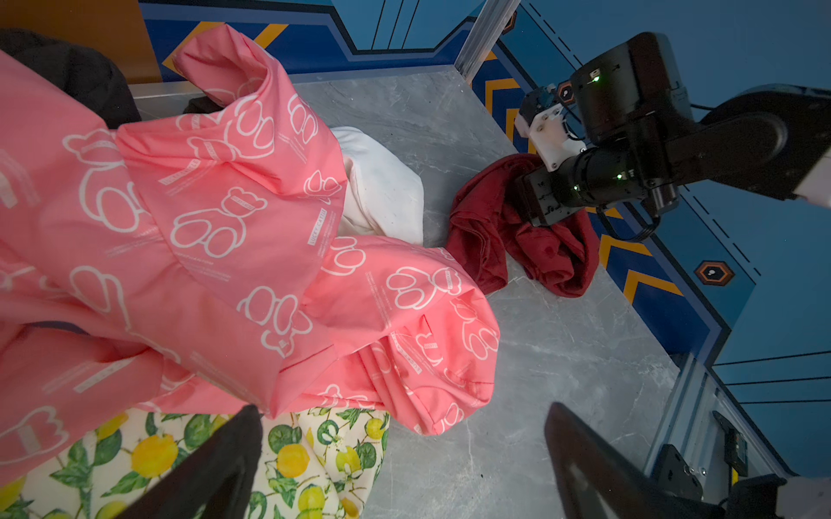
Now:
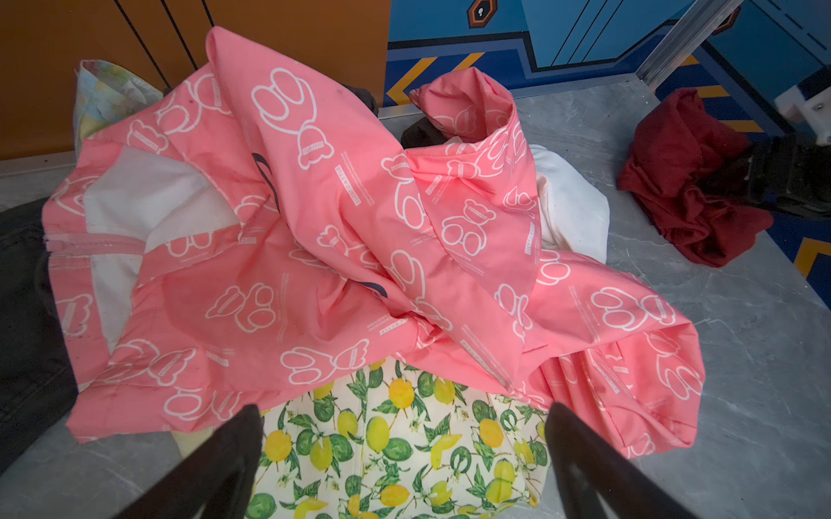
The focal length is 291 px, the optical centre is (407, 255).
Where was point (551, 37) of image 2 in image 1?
[362, 18]
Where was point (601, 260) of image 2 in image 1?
[414, 240]
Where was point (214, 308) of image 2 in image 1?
out of view
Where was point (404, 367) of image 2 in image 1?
[162, 418]
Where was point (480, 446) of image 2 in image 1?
[278, 482]
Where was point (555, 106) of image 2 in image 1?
[379, 90]
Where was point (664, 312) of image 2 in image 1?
[451, 282]
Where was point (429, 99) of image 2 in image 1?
[190, 65]
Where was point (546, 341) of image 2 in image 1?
[331, 340]
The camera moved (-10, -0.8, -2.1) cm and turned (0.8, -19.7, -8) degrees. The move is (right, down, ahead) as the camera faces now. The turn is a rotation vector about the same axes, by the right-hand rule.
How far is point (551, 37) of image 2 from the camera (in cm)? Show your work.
Same point in image 1: (362, 18)
Lens distortion: small, but non-square pixels can throw off triangulation
Depth ≈ 48.0 cm
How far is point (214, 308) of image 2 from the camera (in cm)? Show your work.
Same point in image 1: out of view, so can't triangulate
Depth ≈ 24.6 cm
